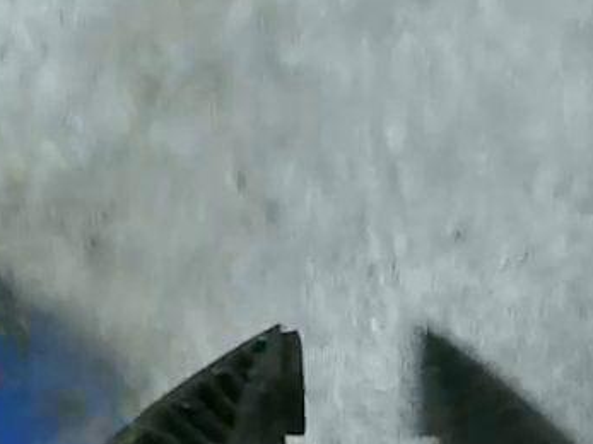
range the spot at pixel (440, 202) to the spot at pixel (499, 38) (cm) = 5.4
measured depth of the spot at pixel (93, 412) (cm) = 27.4
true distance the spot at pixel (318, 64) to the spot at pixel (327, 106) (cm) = 1.3
